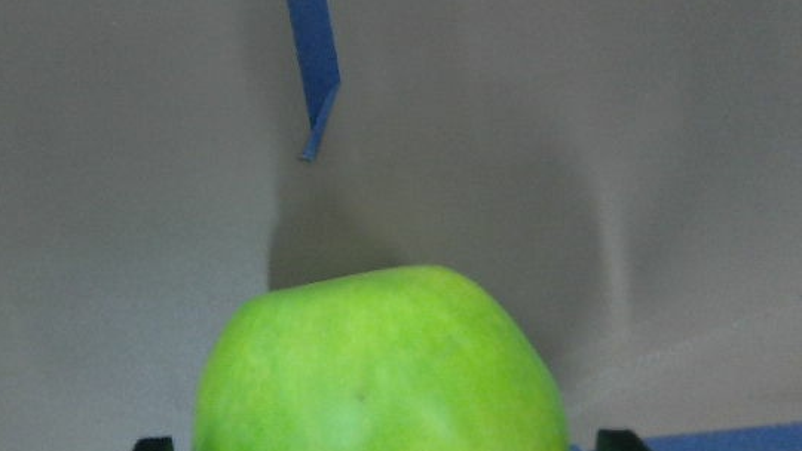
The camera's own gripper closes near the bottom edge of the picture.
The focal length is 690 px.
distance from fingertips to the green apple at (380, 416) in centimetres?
3.3
